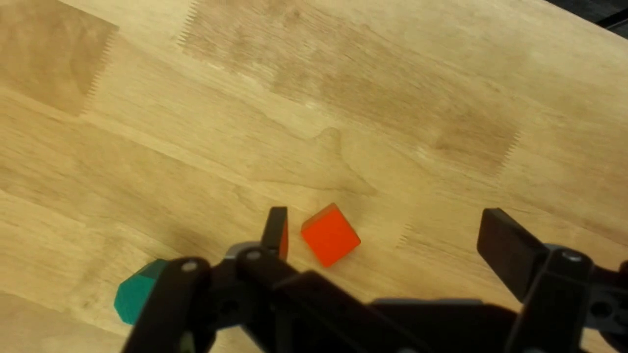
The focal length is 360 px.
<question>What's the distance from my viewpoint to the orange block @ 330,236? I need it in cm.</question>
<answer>Its depth is about 26.1 cm.</answer>
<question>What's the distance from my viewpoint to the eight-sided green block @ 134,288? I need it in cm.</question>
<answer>Its depth is about 25.2 cm.</answer>
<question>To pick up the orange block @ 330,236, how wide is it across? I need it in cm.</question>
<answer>I'd put it at 3.3 cm.</answer>
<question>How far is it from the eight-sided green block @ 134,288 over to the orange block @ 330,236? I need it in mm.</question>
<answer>The distance is about 142 mm.</answer>
